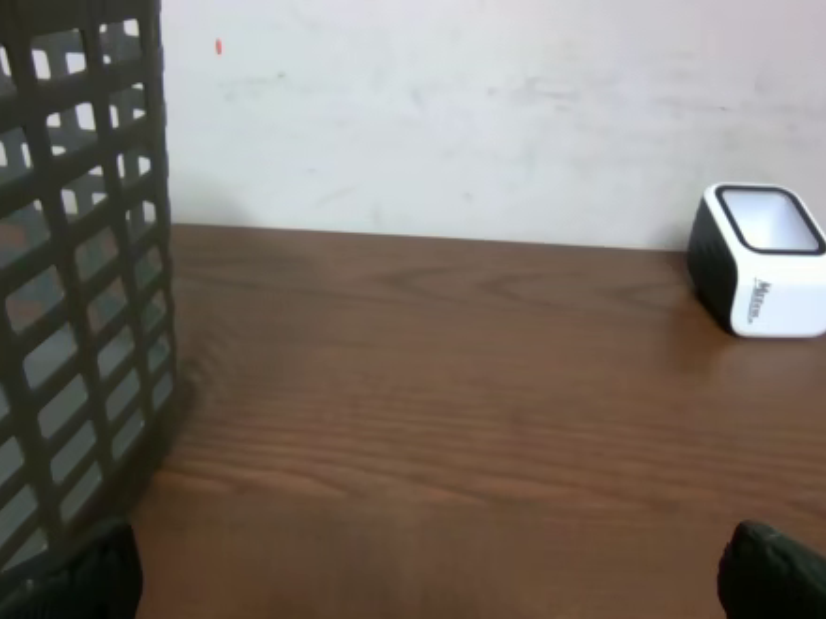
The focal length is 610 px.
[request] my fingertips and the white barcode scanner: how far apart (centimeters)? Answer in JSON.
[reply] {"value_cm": 43.1}
